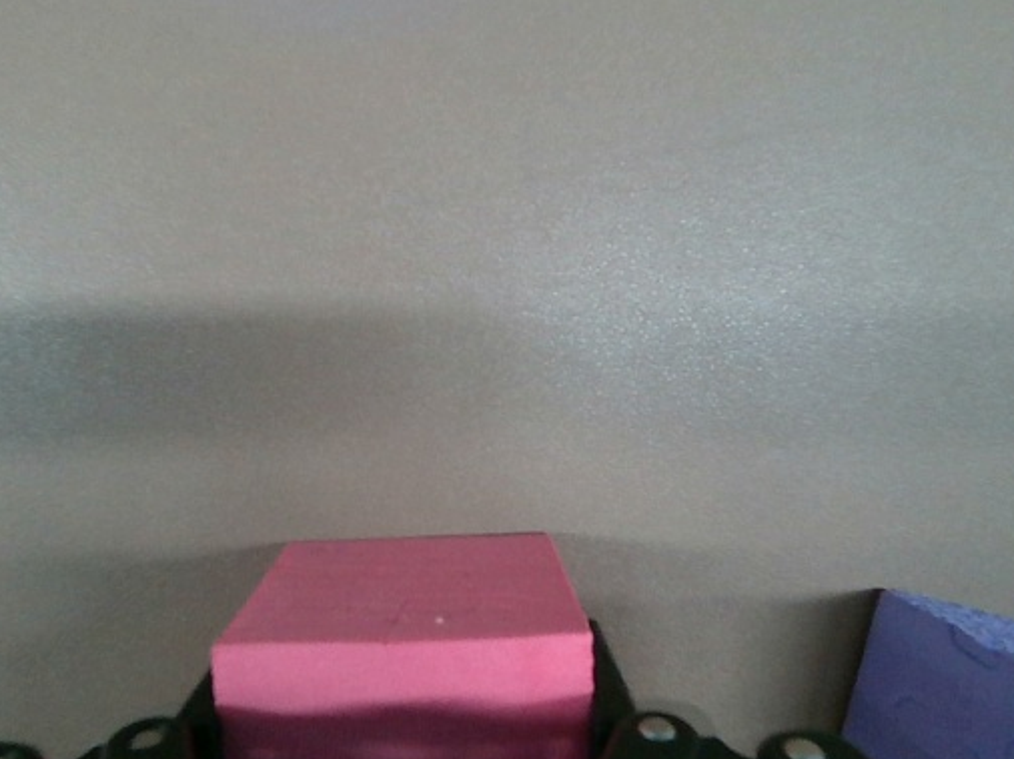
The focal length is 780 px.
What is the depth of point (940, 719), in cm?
15.2
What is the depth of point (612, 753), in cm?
10.7
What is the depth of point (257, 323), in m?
0.172
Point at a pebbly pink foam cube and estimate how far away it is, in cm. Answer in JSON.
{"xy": [401, 679], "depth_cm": 11.9}
